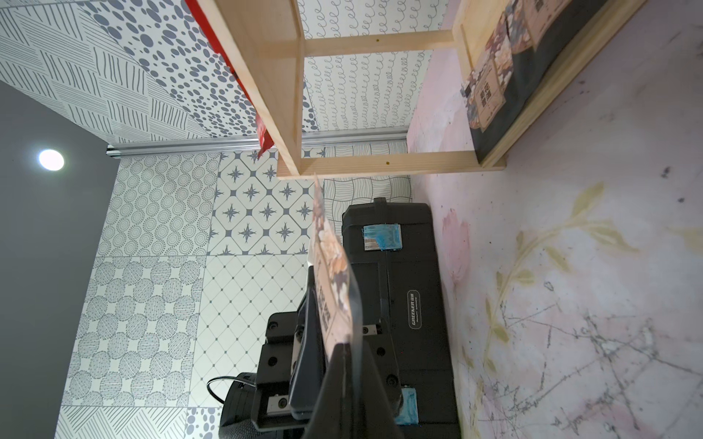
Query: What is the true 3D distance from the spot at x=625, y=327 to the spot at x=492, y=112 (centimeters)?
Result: 16.5cm
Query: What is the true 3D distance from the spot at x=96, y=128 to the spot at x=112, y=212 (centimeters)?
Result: 22.9cm
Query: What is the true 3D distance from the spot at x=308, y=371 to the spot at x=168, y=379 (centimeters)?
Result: 72.9cm
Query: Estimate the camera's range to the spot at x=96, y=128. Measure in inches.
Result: 27.6in
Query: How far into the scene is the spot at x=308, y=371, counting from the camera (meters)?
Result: 0.140m
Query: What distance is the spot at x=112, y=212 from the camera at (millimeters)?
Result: 751mm
